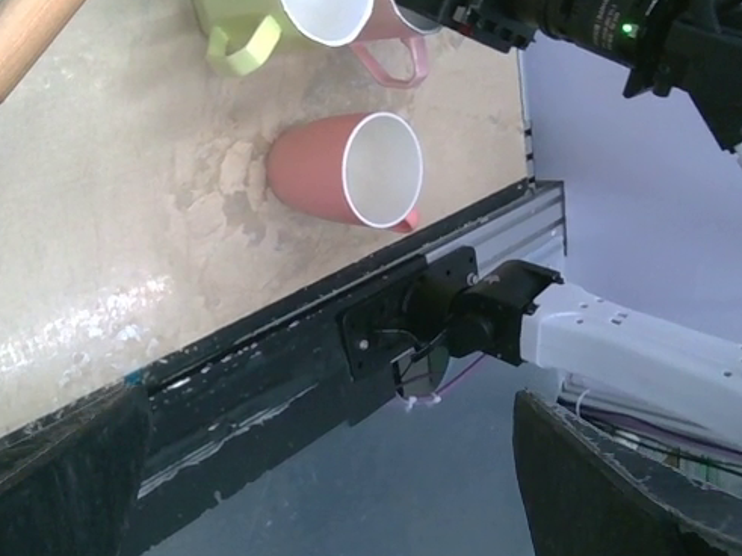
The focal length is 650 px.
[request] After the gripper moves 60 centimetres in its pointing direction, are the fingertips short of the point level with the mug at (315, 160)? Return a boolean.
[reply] false
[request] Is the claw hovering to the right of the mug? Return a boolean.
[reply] true
